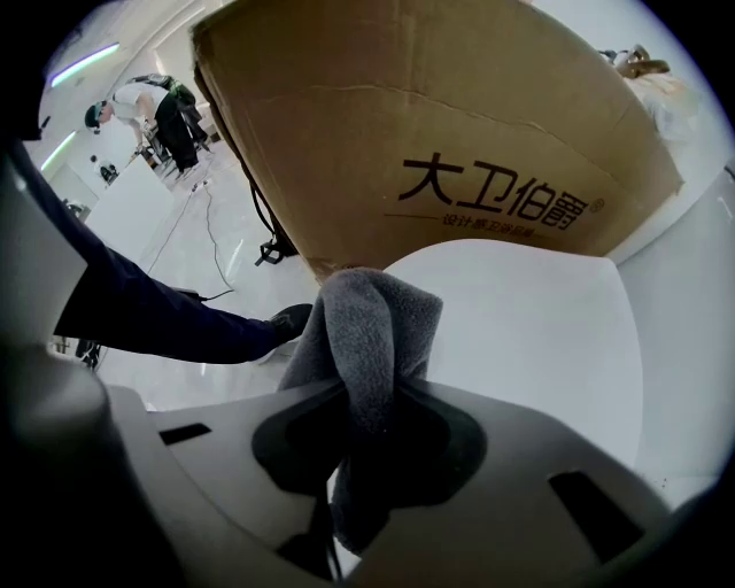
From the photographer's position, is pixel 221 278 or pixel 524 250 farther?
pixel 221 278

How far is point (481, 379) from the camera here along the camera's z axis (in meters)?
0.12

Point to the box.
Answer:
[459,138]

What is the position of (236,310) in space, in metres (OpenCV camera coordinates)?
(-0.529, 0.074, 0.591)

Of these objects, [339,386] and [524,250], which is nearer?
[339,386]

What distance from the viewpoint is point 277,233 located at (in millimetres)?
554

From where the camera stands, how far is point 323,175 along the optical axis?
0.20 m

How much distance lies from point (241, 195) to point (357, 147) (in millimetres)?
1123

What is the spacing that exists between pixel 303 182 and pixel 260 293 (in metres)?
0.53

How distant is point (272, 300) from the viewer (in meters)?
0.59

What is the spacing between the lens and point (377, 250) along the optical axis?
1.157ft

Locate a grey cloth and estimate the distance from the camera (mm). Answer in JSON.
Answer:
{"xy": [373, 334], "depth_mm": 96}

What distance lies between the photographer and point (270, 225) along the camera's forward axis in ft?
2.01

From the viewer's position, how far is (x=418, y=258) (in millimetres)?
152

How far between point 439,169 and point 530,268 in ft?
0.52

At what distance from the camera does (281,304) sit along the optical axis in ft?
1.89

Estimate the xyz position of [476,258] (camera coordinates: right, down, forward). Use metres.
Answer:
(0.104, -0.032, 0.151)

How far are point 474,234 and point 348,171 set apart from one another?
0.24 meters

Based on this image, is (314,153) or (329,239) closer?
(314,153)
